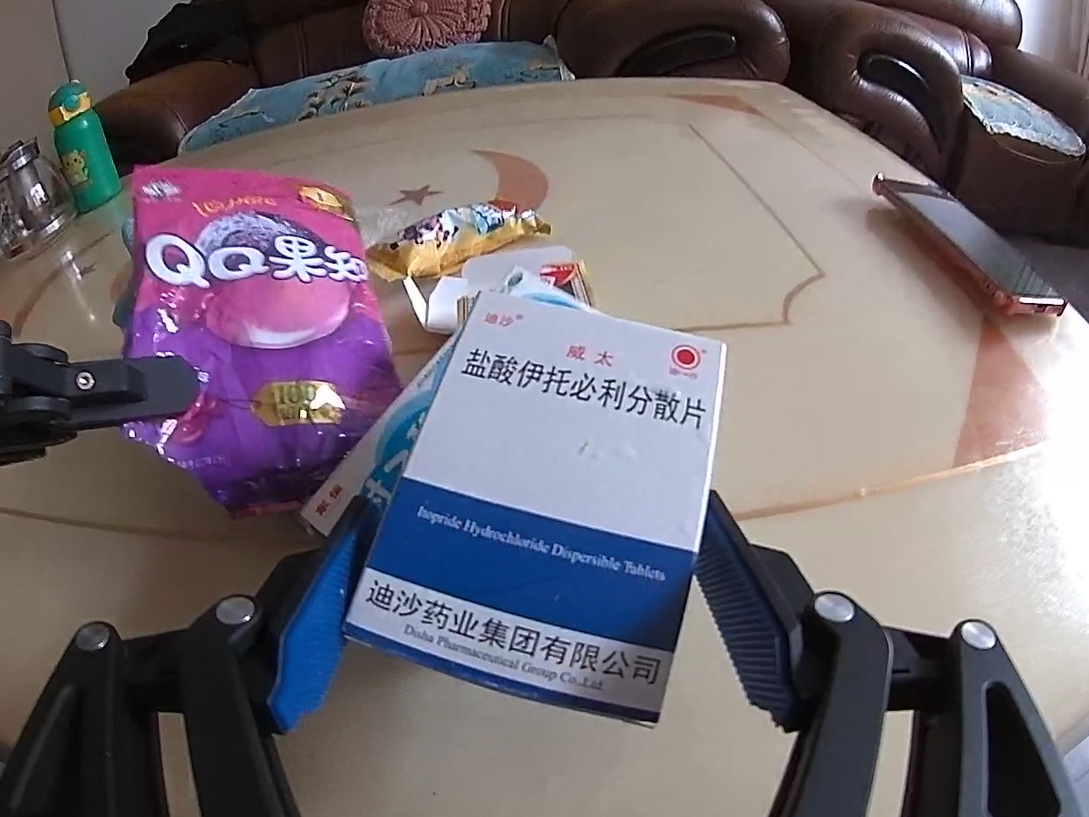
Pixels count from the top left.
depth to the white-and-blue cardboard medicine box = 10.2 centimetres
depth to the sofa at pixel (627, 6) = 91.5 centimetres
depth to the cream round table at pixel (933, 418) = 18.6 centimetres
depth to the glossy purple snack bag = 16.0 centimetres
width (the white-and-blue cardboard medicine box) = 5.9 centimetres
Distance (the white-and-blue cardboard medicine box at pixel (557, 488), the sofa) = 112.9 centimetres
